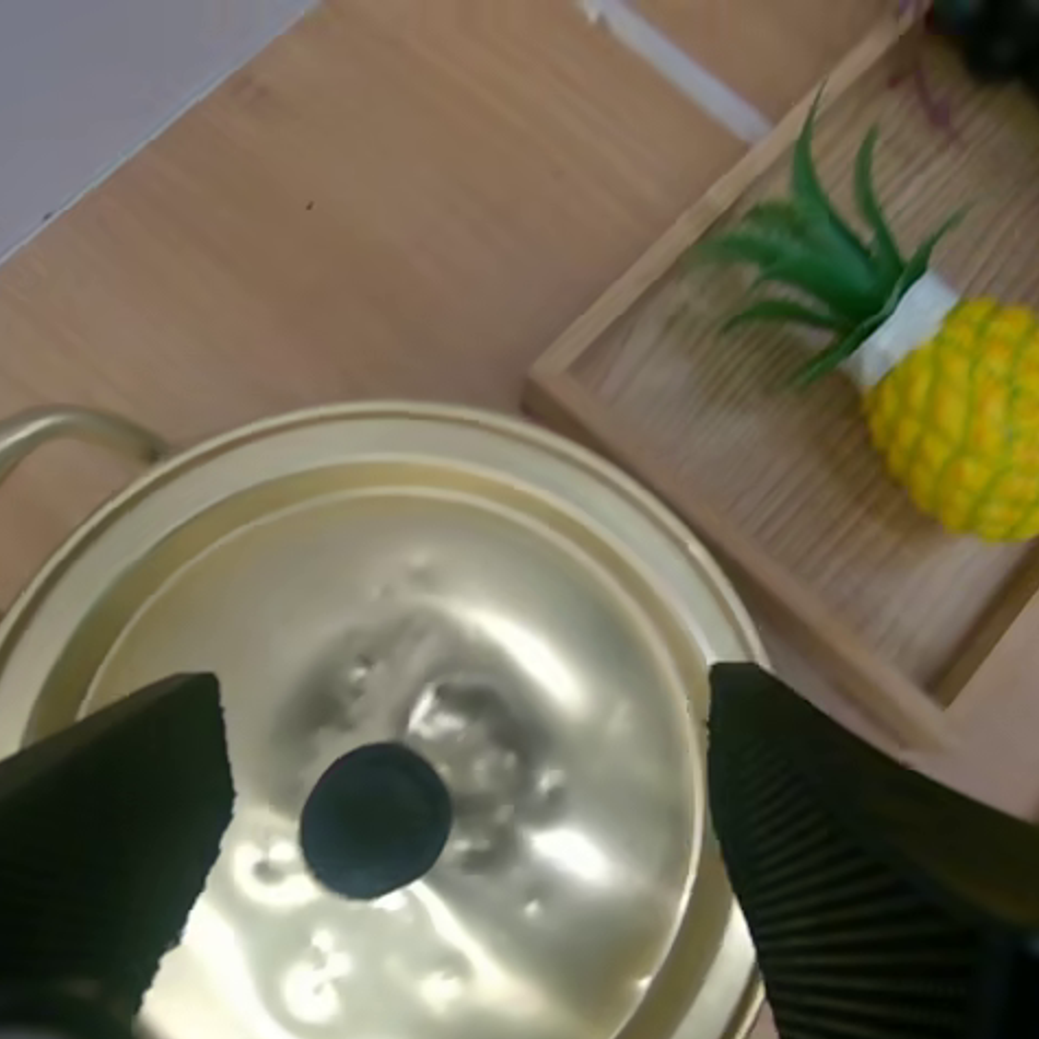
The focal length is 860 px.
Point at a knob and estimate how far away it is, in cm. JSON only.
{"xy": [375, 821], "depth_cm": 14.7}
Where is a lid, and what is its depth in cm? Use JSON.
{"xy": [506, 657], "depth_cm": 18.2}
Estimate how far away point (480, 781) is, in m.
0.174
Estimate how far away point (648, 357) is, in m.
0.269
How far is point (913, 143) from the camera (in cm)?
29.3
